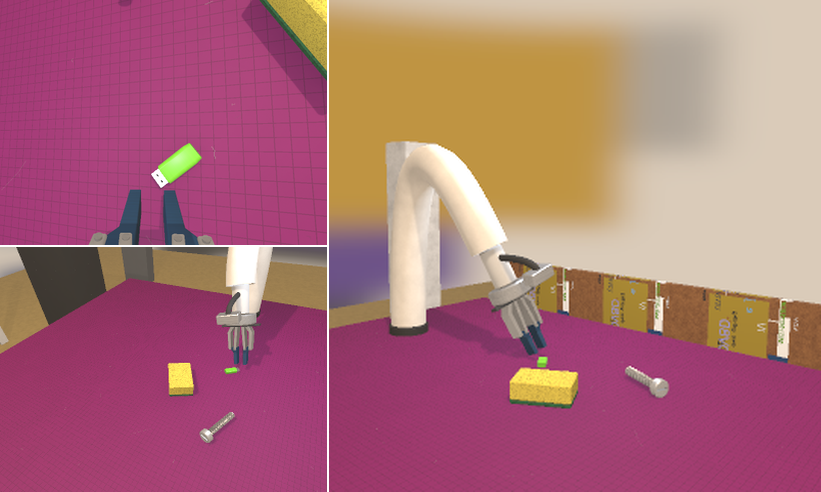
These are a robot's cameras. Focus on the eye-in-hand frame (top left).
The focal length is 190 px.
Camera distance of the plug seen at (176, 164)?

The camera is separated from the plug seen at (176, 164) by 158 millimeters.

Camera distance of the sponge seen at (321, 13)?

The camera is separated from the sponge seen at (321, 13) by 123 millimeters.

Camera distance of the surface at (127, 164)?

The camera is separated from the surface at (127, 164) by 179 millimeters.

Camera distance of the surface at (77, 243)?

The camera is separated from the surface at (77, 243) by 182 millimeters.

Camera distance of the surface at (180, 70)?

The camera is separated from the surface at (180, 70) by 177 millimeters.

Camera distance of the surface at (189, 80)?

The camera is separated from the surface at (189, 80) by 174 millimeters.

